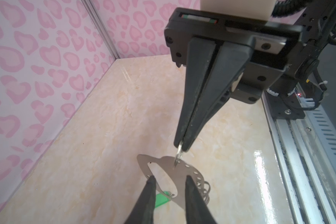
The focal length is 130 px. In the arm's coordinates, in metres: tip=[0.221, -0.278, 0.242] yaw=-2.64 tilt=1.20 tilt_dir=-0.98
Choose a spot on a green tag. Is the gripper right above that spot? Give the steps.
Green tag: at (161, 200)
Spot straight below the gripper: (193, 213)
Gap right in the picture ≈ -0.067 m
Gap up in the picture ≈ 0.025 m
Picture right, in the arm's axes = (cos(yaw), sin(yaw)) = (cos(-2.64), sin(-2.64)) = (-0.877, -0.481)
Picture up, in the arm's axes = (-sin(yaw), cos(yaw)) = (0.481, -0.877)
Move = gap right * picture right + gap up * picture up = -0.067 * (-0.877, -0.481) + 0.025 * (0.481, -0.877) = (0.071, 0.010) m
New position = tip + move = (0.221, -0.278) + (0.071, 0.010) = (0.292, -0.268) m
Distance to move = sqrt(0.071^2 + 0.010^2) = 0.072 m
Lined up (within 0.02 m)? 0.072 >= 0.02, so no
